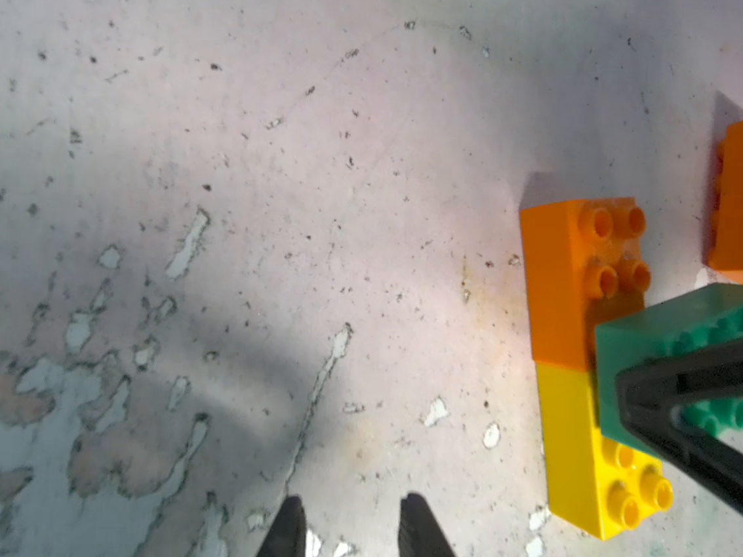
The answer for where the orange brick at (587, 277) is vertically in the image relative to the yellow lego brick at (610, 487) is up.
Left/right direction to push the green brick at (723, 312) to the orange brick at (587, 277): left.
Which way the green brick at (723, 312) moves to reach the yellow lego brick at (610, 487), left or right in the image: left.
Sliding the yellow lego brick at (610, 487) over to the green brick at (723, 312) would move it in the image in this vertical direction: up.
